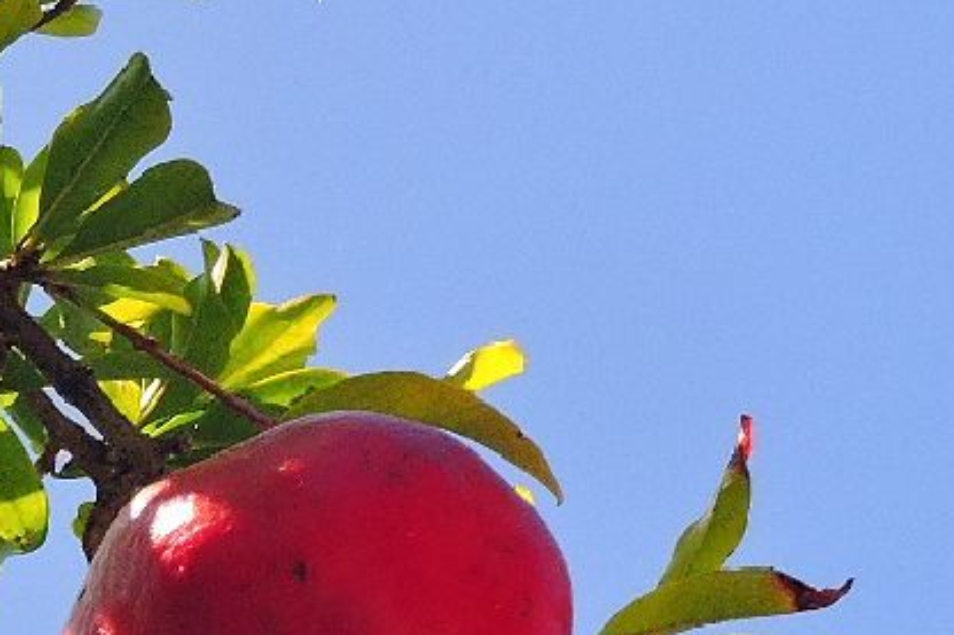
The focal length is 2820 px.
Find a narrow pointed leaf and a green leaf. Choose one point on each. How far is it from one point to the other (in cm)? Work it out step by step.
Narrow pointed leaf: at (714, 604), depth ≈ 51.1 cm
Green leaf: at (434, 413), depth ≈ 50.7 cm
Gap across the image ≈ 6.1 cm
Depth gap = 51.1 - 50.7 = 0.4 cm
Total distance = √(gap across the image² + depth gap²) = √(6.1² + 0.4²) = 6.1 cm
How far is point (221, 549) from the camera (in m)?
0.438
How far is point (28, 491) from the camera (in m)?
0.579
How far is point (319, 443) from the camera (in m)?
0.453
